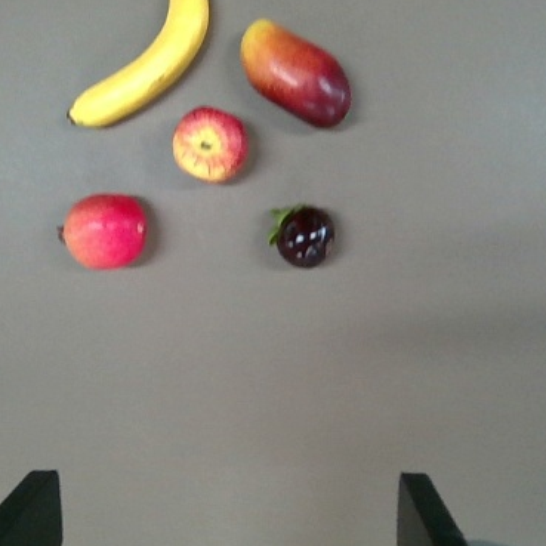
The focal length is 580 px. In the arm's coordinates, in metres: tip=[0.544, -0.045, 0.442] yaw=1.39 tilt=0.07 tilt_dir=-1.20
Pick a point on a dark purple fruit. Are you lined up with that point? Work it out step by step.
Dark purple fruit: pixel (305, 236)
Going straight down, the gripper lands at: (282, 291)
Offset right in the picture ≈ 0.025 m
Offset up in the picture ≈ 0.059 m
Picture right, in the arm's axes = (cos(yaw), sin(yaw)) = (cos(1.39), sin(1.39)) = (0.180, 0.984)
Picture up, in the arm's axes = (-sin(yaw), cos(yaw)) = (-0.984, 0.180)
Move = offset right × picture right + offset up × picture up = 0.025 × (0.180, 0.984) + 0.059 × (-0.984, 0.180) = (-0.054, 0.035) m
New position = tip + move = (0.544, -0.045) + (-0.054, 0.035) = (0.490, -0.010) m
Distance to move = √((-0.054)² + 0.035²) = 0.064 m
Lined up (within 0.02 m)? 0.064 ≥ 0.02, so no
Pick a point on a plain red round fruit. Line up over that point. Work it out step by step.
Plain red round fruit: pixel (105, 231)
Going straight down, the gripper lands at: (282, 291)
Offset right in the picture ≈ -0.164 m
Offset up in the picture ≈ 0.068 m
Picture right, in the arm's axes = (cos(yaw), sin(yaw)) = (cos(1.39), sin(1.39)) = (0.180, 0.984)
Picture up, in the arm's axes = (-sin(yaw), cos(yaw)) = (-0.984, 0.180)
Move = offset right × picture right + offset up × picture up = -0.164 × (0.180, 0.984) + 0.068 × (-0.984, 0.180) = (-0.096, -0.149) m
New position = tip + move = (0.544, -0.045) + (-0.096, -0.149) = (0.448, -0.194) m
Distance to move = √((-0.096)² + (-0.149)²) = 0.177 m
Lined up before moving (within 0.02 m)? 0.177 ≥ 0.02, so no
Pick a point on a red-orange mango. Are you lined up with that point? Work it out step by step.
Red-orange mango: pixel (295, 73)
Going straight down, the gripper lands at: (282, 291)
Offset right in the picture ≈ 0.017 m
Offset up in the picture ≈ 0.206 m
Picture right, in the arm's axes = (cos(yaw), sin(yaw)) = (cos(1.39), sin(1.39)) = (0.180, 0.984)
Picture up, in the arm's axes = (-sin(yaw), cos(yaw)) = (-0.984, 0.180)
Move = offset right × picture right + offset up × picture up = 0.017 × (0.180, 0.984) + 0.206 × (-0.984, 0.180) = (-0.200, 0.054) m
New position = tip + move = (0.544, -0.045) + (-0.200, 0.054) = (0.344, 0.009) m
Distance to move = √((-0.200)² + 0.054²) = 0.207 m
Lined up (within 0.02 m)? 0.207 ≥ 0.02, so no
